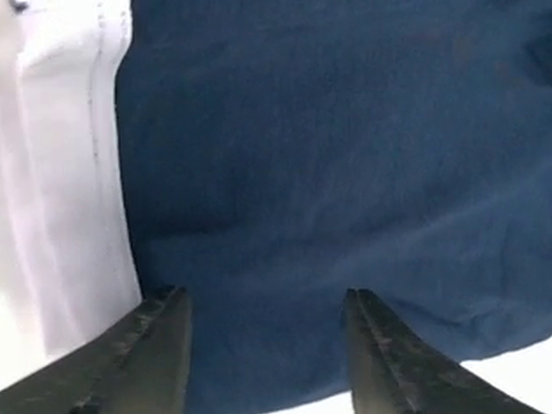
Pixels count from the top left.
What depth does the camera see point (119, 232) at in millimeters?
147 mm
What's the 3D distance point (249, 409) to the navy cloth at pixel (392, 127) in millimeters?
82 mm
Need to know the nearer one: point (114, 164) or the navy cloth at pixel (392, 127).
point (114, 164)
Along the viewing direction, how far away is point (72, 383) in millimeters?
93 mm
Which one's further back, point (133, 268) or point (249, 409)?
point (249, 409)
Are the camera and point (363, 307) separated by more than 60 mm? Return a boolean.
true
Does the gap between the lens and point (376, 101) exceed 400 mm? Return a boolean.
false
